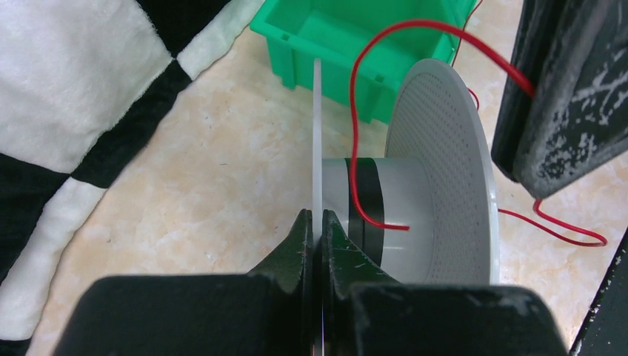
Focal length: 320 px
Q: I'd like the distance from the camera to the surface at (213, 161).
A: ~32.7 centimetres
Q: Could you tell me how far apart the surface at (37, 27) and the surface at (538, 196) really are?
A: ~28.7 centimetres
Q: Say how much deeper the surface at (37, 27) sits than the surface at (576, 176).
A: ~13.1 centimetres
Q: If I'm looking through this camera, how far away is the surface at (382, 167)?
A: ~18.7 centimetres
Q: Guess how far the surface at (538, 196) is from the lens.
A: ~7.7 centimetres
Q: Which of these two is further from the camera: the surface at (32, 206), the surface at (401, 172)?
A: The surface at (32, 206)
